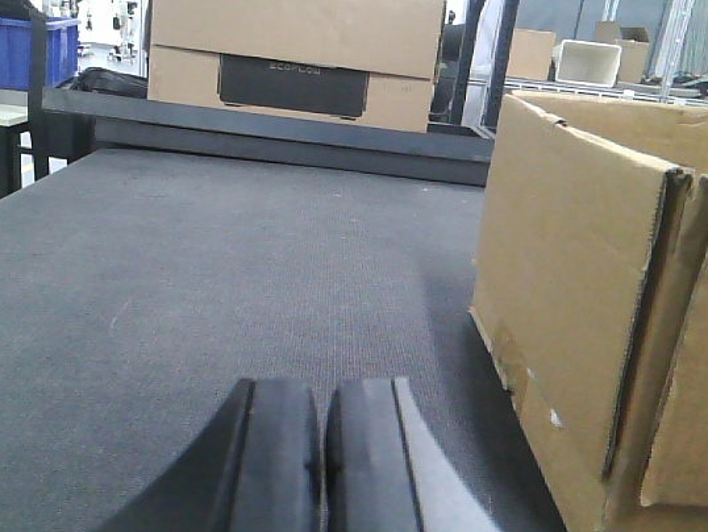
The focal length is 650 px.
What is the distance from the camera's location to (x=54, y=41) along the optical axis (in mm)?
1327

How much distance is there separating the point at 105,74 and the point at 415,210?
2.550 ft

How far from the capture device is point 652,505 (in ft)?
0.965

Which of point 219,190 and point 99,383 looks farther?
point 219,190

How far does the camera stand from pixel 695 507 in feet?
0.968

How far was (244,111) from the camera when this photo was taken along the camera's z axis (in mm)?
977

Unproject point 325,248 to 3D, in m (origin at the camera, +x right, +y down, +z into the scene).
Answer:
(-0.029, -0.018, 0.671)

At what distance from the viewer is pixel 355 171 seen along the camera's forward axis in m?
1.002

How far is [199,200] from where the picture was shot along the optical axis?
2.549 ft

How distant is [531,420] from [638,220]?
6.47 inches

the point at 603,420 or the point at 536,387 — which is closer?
the point at 603,420

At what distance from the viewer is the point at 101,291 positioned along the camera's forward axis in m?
0.511

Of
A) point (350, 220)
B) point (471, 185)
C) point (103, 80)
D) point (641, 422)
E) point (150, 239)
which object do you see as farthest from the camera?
point (103, 80)

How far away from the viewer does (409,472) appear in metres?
0.080

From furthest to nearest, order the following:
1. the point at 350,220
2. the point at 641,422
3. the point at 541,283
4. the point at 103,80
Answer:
the point at 103,80, the point at 350,220, the point at 541,283, the point at 641,422

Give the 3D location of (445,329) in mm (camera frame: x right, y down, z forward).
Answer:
(72, 51, 527)

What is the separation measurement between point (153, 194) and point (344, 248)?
10.49 inches

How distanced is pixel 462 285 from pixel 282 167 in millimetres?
437

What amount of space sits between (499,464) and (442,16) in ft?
2.559

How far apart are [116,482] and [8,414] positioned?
0.282 ft

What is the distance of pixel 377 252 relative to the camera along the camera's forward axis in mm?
677

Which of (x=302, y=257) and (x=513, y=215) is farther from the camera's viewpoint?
(x=302, y=257)

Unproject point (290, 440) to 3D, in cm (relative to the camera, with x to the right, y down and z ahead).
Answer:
(-0.8, 2.2, 8.4)
